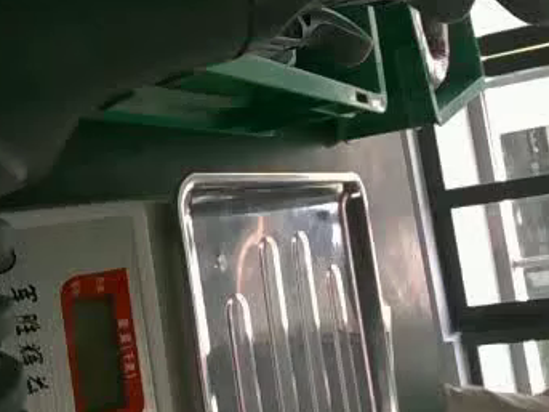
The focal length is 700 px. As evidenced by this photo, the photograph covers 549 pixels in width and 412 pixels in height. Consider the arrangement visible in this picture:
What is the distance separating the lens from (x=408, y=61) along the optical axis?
563 mm

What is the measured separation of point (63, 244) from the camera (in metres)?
0.301

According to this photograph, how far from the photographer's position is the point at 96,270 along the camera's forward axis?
0.306 meters

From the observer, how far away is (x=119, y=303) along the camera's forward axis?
310mm

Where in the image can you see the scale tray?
(290, 359)
